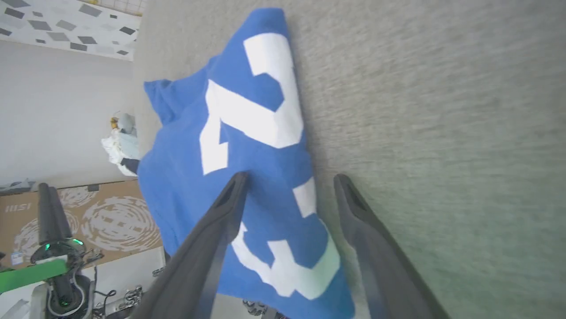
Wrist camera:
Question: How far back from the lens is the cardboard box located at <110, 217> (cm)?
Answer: 130 cm.

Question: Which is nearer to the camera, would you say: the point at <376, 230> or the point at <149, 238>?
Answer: The point at <376, 230>.

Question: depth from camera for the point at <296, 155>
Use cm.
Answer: 10 cm.

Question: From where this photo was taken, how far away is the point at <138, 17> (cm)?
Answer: 94 cm.

